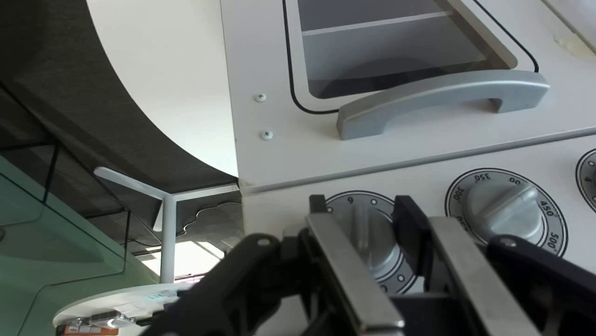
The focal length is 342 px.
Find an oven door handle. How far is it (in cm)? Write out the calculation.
Pixel: (442, 102)
Endpoints: (337, 118), (547, 81)
Size in the image = sqrt((547 - 337)**2 + (118 - 81)**2) = 213 px
Actual size ~ 12.4 cm
Distance from the camera = focal length * actual size / size in the image = 342 * 12.4 / 213 = 19.9 cm
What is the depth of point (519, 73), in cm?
19.8
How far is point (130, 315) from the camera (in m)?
1.654
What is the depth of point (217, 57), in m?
0.528
